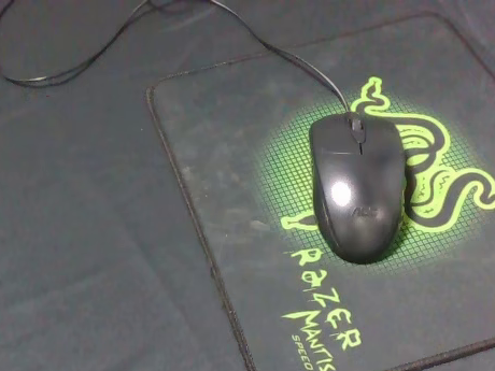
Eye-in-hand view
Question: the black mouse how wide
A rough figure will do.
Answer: For the black mouse, the width is 2 inches.

